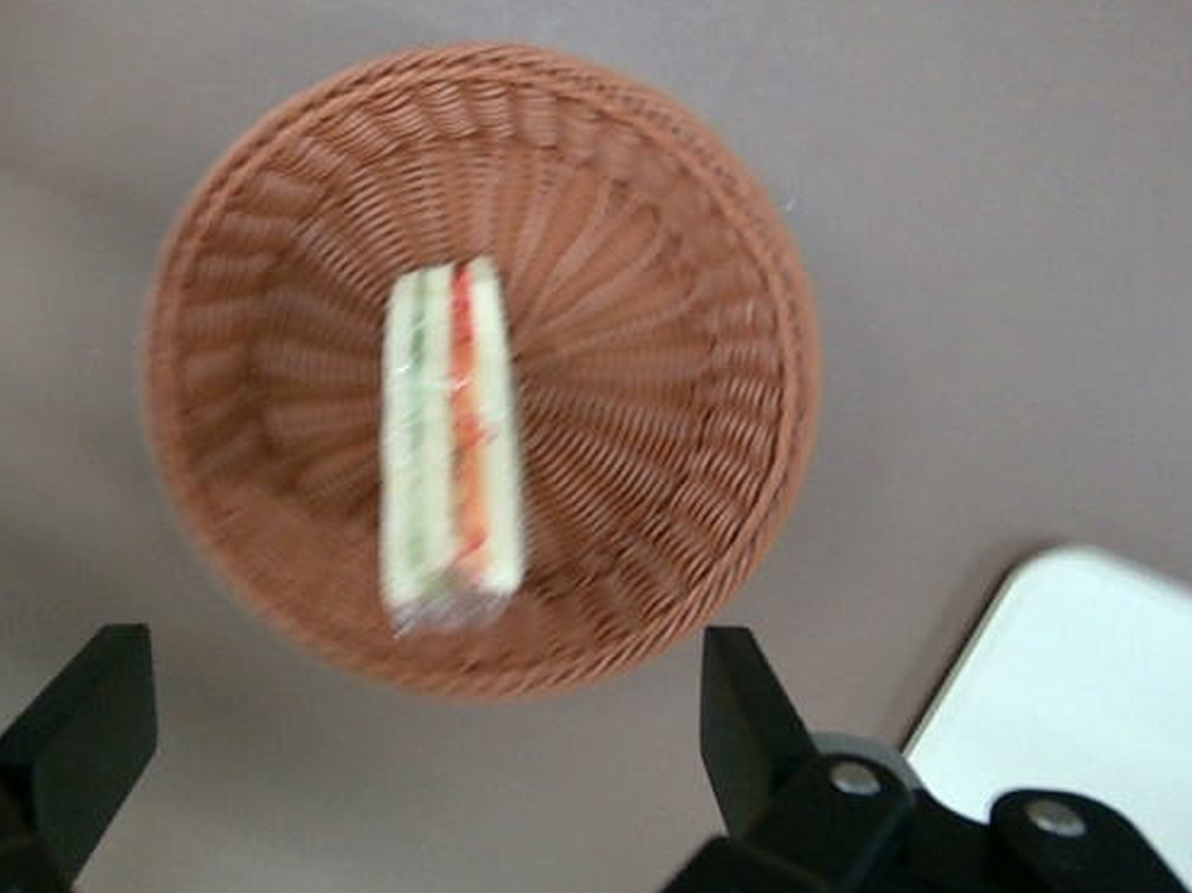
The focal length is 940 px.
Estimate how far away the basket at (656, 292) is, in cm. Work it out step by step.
True size ≈ 28.8 cm
Opposite edges: (148, 371), (817, 371)
Apparent size = 817 − 148 = 669 px
Distance from the camera = focal length × true size / apparent size = 940 × 28.8 / 669 = 40.5 cm
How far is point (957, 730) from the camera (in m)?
0.490
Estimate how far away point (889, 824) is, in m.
0.096
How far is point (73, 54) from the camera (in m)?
0.423
